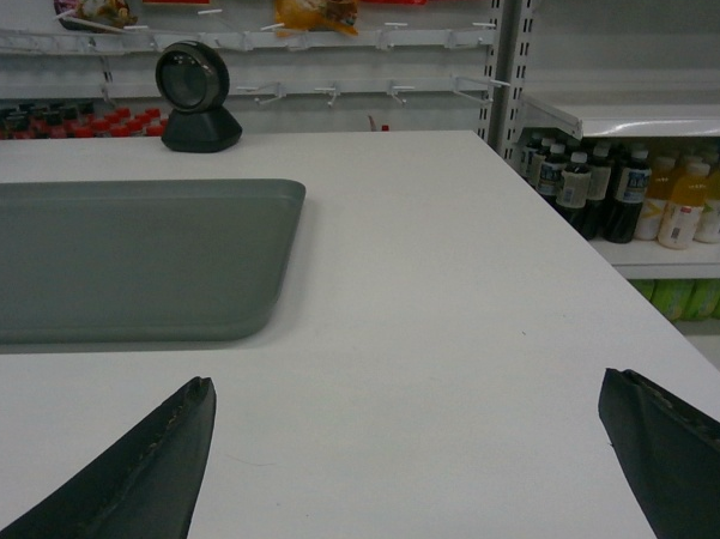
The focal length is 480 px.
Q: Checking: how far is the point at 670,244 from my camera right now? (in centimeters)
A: Roughly 105.6 centimeters from the viewpoint.
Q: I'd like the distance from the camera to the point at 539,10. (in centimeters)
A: Somewhere near 110.2 centimeters.
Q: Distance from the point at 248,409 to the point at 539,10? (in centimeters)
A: That's roughly 118.6 centimeters.
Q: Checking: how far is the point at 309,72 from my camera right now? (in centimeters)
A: It's about 114.0 centimeters away.
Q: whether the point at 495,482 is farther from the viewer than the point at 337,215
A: no
